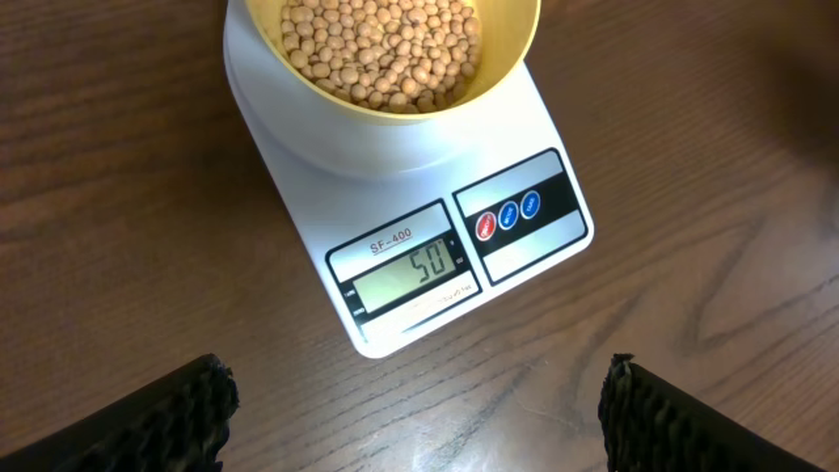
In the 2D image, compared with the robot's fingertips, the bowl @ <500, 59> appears higher.
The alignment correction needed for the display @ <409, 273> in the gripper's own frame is 1 cm left and 4 cm down.
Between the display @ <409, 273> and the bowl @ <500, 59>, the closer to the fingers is the display.
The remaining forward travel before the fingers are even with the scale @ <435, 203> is 14 cm.
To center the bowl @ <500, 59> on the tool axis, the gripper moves 4 cm right and 6 cm up.
